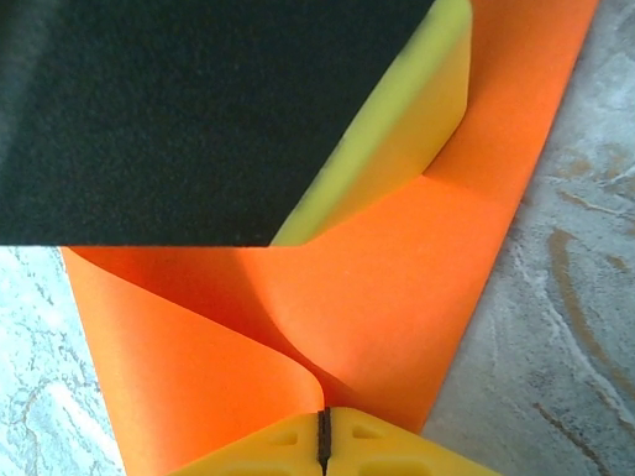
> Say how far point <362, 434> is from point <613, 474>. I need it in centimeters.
Approximately 4.1 centimeters.
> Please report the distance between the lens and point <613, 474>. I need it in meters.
It's roughly 0.076 meters from the lens.
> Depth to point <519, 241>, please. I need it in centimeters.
I'd say 8.3 centimeters.
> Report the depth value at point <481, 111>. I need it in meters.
It's 0.082 meters away.
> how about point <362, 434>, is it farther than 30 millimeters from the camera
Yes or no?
yes
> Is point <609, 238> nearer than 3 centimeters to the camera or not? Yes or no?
no
